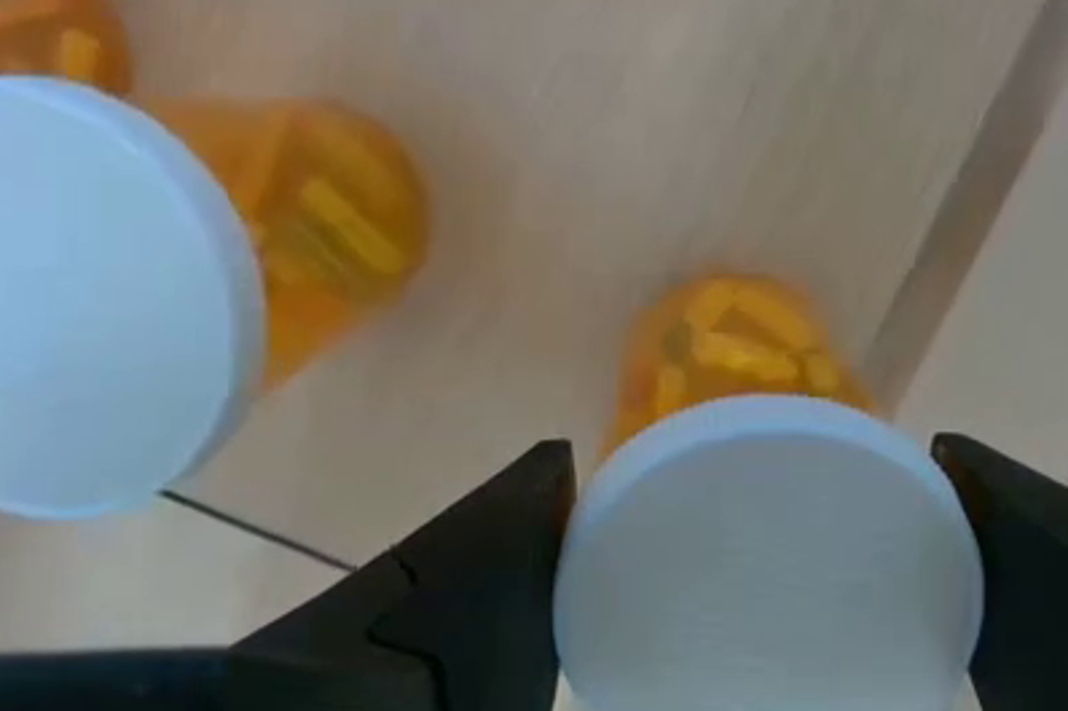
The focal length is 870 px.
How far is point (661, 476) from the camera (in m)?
0.08
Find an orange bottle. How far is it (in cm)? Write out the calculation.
Location: (755, 564)
Opposite edges: (590, 482), (982, 613)
Size in pixels = sqrt((982 - 590)^2 + (613 - 482)^2) = 413 px
Physical size ≈ 4.1 cm
Distance from the camera = focal length * physical size / size in pixels = 870 * 4.1 / 413 = 8.6 cm
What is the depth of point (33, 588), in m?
0.23
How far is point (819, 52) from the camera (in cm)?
13.6
